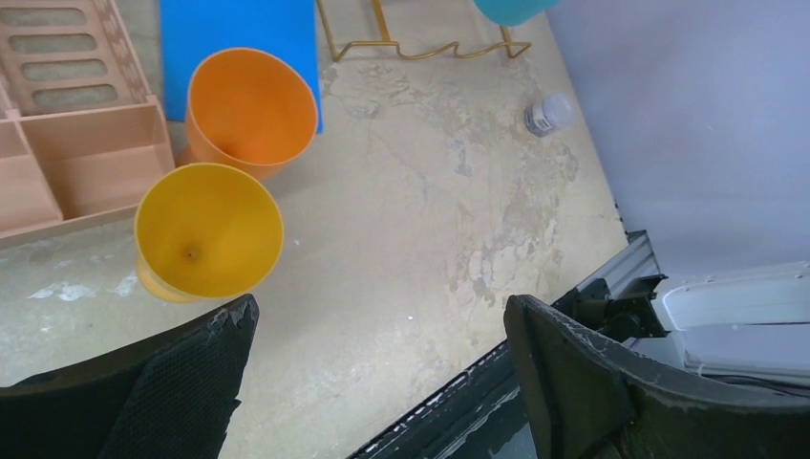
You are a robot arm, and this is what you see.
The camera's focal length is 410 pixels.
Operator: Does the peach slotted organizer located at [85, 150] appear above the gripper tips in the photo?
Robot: Yes.
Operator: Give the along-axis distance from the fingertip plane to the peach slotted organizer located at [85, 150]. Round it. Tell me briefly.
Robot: The peach slotted organizer located at [85, 150]: 20cm.
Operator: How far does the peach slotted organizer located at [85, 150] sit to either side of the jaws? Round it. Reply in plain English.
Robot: 26cm to the left to line up with the peach slotted organizer located at [85, 150].
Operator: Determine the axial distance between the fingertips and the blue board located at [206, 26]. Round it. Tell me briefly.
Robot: Still 36cm.
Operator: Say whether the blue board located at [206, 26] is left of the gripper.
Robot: yes
